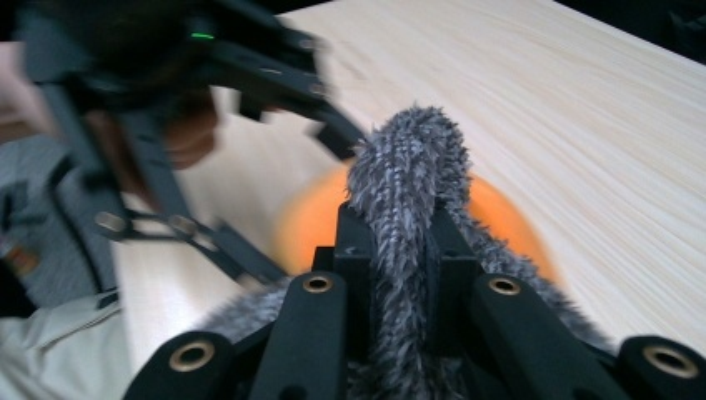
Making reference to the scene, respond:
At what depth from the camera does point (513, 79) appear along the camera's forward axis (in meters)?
0.382

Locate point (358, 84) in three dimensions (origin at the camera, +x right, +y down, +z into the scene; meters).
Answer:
(0.007, -0.122, 0.381)

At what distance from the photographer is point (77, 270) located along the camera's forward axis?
1.006 meters

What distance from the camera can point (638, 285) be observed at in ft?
0.751

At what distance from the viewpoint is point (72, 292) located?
0.964 m

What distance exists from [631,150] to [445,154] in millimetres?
302

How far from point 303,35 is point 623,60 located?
1.361 ft

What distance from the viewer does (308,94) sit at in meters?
0.151

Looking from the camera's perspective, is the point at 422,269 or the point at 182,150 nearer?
the point at 422,269

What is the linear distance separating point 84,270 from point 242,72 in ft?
3.739

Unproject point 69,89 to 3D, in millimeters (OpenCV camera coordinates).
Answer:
(-99, -39, 125)

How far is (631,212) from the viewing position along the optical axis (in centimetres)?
26.6

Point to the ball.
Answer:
(305, 220)

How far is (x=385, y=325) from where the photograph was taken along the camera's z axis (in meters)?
0.075

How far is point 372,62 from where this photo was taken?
0.408 m

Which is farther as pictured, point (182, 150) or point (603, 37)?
point (603, 37)

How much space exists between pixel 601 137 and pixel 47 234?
139.5 cm

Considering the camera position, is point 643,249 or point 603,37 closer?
point 643,249
